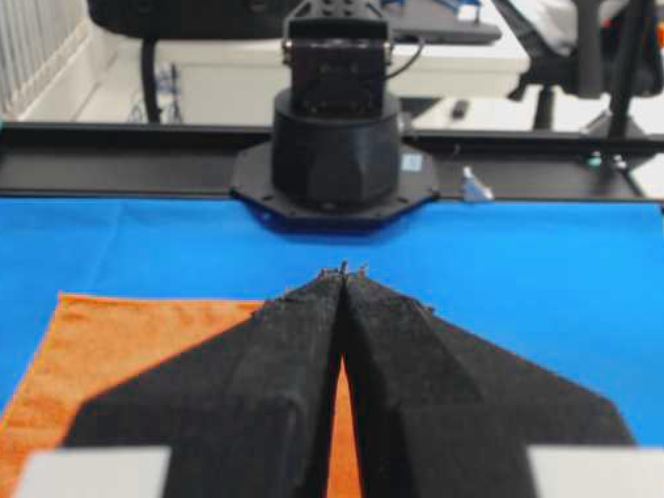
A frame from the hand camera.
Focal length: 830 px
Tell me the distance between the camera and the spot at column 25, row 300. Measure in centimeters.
The camera is 63.6 centimeters from the spot at column 25, row 300.
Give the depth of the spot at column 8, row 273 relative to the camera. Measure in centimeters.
Approximately 66.9 centimeters.
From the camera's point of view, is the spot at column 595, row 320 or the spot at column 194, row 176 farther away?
The spot at column 194, row 176 is further away.
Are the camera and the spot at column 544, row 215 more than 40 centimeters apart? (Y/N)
Y.
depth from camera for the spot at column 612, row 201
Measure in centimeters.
Estimated at 80.6 centimeters.
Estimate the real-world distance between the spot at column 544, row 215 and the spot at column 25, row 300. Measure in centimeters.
It comes to 46.0 centimeters.
